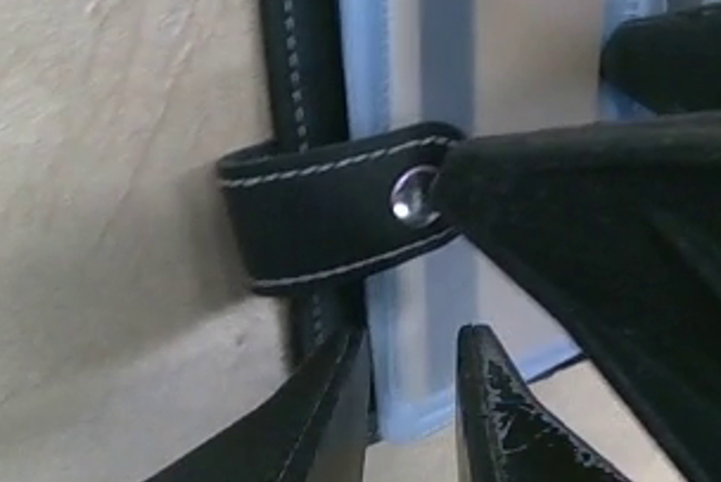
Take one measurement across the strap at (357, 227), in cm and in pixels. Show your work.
Real span: about 2.2 cm
Endpoints: (337, 143), (369, 275)
Span in the image = sqrt((369 - 337)^2 + (275 - 143)^2) = 136 px
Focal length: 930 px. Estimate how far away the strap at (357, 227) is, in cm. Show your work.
Depth = focal length * real span / span in the image = 930 * 2.2 / 136 = 15.0 cm
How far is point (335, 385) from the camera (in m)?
0.113
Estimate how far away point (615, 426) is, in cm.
22.6
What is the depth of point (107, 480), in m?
0.155
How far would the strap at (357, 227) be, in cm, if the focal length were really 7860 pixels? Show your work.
Depth = focal length * real span / span in the image = 7860 * 2.2 / 136 = 127.1 cm
